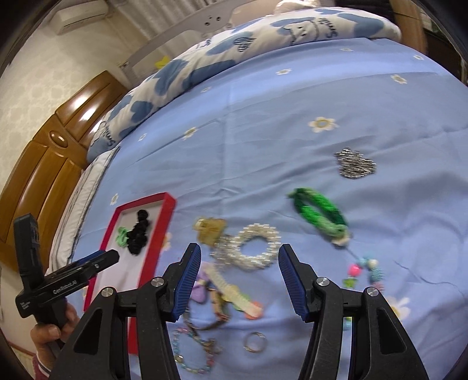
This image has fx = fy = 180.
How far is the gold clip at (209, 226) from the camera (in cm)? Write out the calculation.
Real size: about 3.9 cm
Opposite edges: (202, 243), (213, 217)
Apparent size = sqrt((213 - 202)^2 + (243 - 217)^2) = 28 px
Depth = focal length * real size / apparent size = 180 * 3.9 / 28 = 25.1 cm
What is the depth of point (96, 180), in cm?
65.7
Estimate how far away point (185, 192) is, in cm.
32.3
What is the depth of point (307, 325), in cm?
12.9
